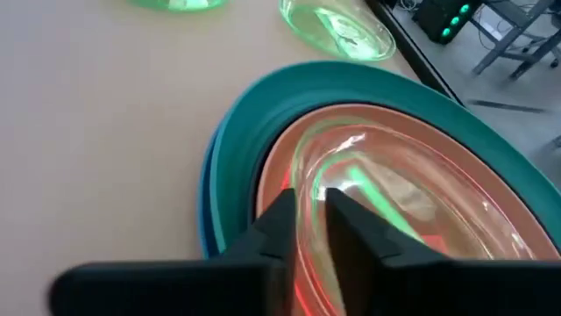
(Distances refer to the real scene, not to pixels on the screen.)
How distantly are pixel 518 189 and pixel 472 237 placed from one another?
0.071 metres

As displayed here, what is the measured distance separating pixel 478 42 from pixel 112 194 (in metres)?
4.038

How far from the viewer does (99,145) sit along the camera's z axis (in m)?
0.170

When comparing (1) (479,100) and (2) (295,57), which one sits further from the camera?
(1) (479,100)

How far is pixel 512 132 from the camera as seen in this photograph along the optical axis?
2203 millimetres

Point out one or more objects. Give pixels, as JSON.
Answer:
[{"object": "neon-green plate", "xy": [351, 190]}]

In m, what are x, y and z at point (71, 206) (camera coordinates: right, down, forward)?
(-0.108, 0.025, 0.145)

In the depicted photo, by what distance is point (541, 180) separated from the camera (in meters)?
0.221

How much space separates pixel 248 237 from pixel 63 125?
6.51 inches

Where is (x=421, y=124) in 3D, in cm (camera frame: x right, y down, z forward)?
(10.8, -2.7, 21.8)

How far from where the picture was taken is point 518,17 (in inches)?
93.60

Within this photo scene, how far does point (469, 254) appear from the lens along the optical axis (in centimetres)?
18.3

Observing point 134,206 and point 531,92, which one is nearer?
point 134,206

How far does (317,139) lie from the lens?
0.610 ft

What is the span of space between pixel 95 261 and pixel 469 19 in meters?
3.516

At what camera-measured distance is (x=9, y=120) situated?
0.531 ft

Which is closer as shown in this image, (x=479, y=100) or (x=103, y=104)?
(x=103, y=104)

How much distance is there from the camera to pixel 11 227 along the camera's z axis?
132mm
